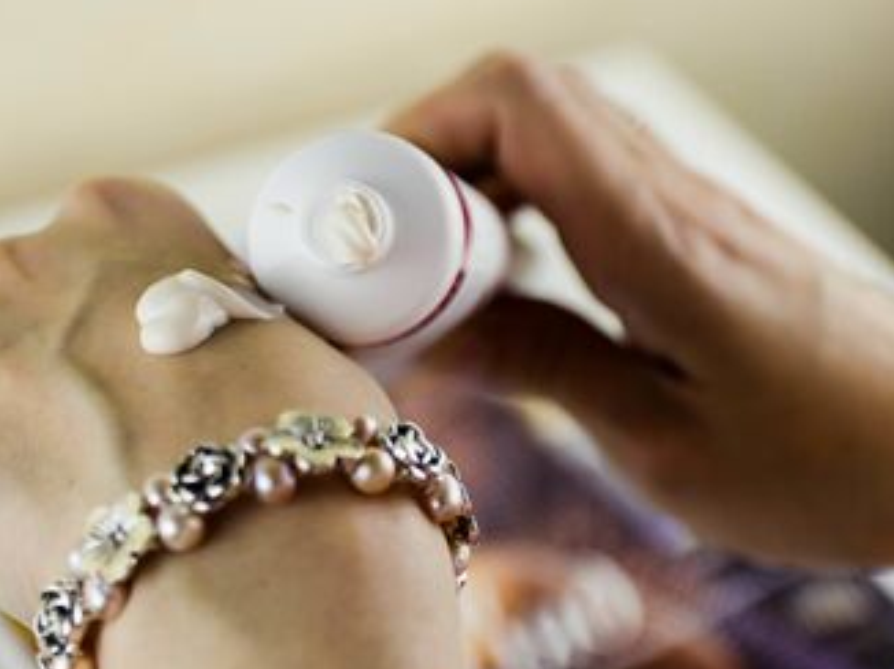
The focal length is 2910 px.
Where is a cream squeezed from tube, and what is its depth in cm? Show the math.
Pixel: (193, 311)
Edge pixels: (138, 322), (281, 305)
Size in pixels = √((281 − 138)² + (322 − 305)²) = 144 px
True size ≈ 2.2 cm
Depth = focal length × true size ÷ size in pixels = 2910 × 2.2 ÷ 144 = 44.5 cm
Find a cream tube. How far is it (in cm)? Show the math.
Pixel: (374, 242)
Edge pixels: (253, 212), (505, 272)
Size in pixels = √((505 − 253)² + (272 − 212)²) = 259 px
True size ≈ 4.1 cm
Depth = focal length × true size ÷ size in pixels = 2910 × 4.1 ÷ 259 = 46.1 cm
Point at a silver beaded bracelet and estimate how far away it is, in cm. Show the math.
Pixel: (187, 527)
Edge pixels: (34, 631), (418, 429)
Size in pixels = √((418 − 34)² + (631 − 429)²) = 434 px
True size ≈ 6.3 cm
Depth = focal length × true size ÷ size in pixels = 2910 × 6.3 ÷ 434 = 42.2 cm
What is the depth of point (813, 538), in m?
0.569
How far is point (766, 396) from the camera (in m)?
0.537
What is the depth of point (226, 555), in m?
0.420
